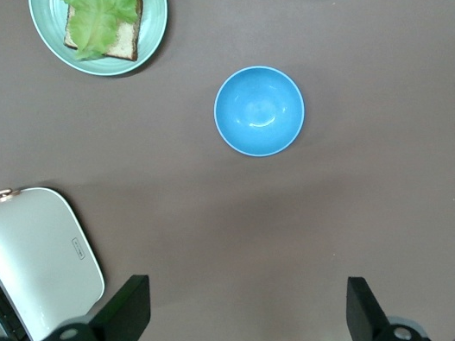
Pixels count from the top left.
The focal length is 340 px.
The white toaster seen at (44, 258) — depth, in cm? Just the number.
48.5
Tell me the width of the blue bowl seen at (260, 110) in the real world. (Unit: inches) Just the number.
5.4
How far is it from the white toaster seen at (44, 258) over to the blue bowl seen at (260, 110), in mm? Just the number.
390
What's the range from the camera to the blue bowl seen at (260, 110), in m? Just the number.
0.543
